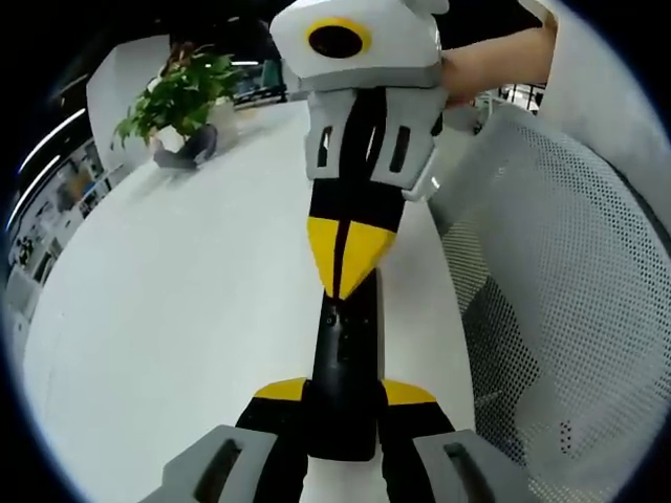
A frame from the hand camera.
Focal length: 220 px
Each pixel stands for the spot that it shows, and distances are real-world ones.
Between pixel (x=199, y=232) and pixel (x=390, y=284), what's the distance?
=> Around 9.0 inches.
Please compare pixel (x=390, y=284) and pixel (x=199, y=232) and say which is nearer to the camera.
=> Pixel (x=390, y=284).
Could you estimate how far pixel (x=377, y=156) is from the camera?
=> Around 4.3 inches.
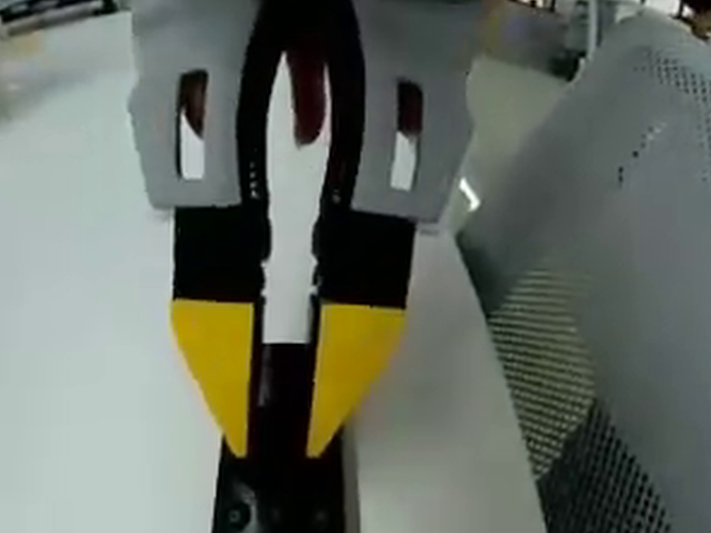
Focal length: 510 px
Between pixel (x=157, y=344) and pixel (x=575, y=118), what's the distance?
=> Around 8.7 inches.
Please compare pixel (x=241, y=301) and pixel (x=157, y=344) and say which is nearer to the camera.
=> Pixel (x=241, y=301).
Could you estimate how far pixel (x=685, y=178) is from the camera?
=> Around 7.2 inches.
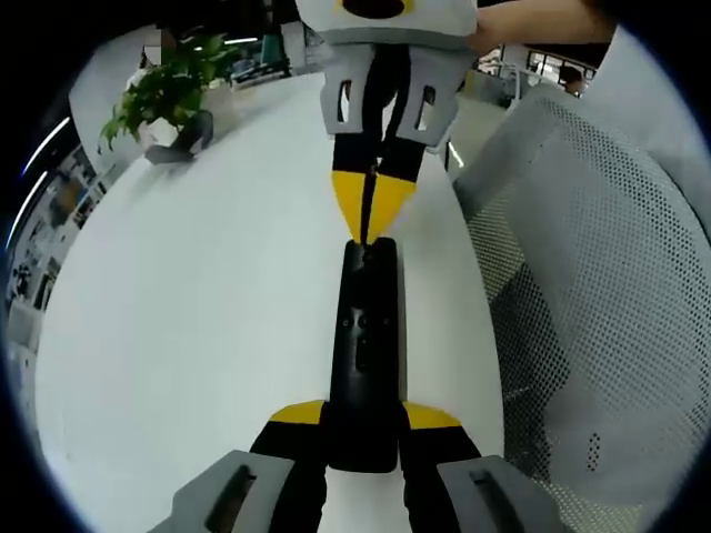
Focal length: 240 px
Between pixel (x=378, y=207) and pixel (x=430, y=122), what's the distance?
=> Around 2.3 inches.
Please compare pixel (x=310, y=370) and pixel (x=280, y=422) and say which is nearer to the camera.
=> Pixel (x=280, y=422).
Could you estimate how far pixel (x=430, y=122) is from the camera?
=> Around 3.9 inches.
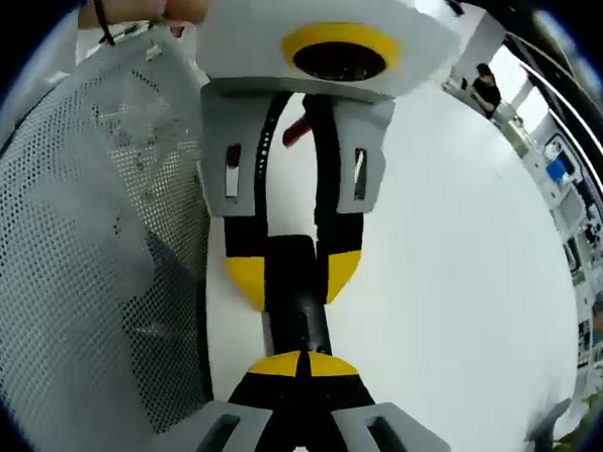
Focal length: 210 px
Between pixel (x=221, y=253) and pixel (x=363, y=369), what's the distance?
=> Around 5.5 inches.
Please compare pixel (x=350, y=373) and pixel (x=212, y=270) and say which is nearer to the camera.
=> Pixel (x=350, y=373).
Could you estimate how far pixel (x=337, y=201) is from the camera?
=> Around 4.3 inches.
